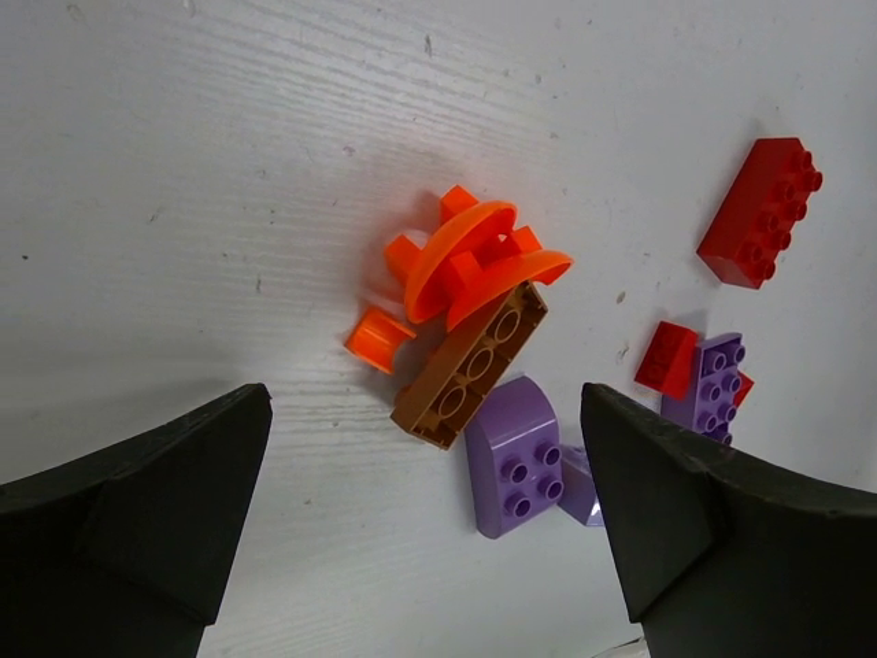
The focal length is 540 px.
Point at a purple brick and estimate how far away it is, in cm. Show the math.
Location: (513, 435)
Edges: (506, 384), (522, 522)
Size in the image = √((522 − 506)² + (522 − 384)²) = 139 px
Physical size ≈ 5.3 cm
Depth = focal length × physical size ÷ size in the image = 540 × 5.3 ÷ 139 = 20.6 cm
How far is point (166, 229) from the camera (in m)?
0.138
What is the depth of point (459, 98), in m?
0.170
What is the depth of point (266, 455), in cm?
16.9
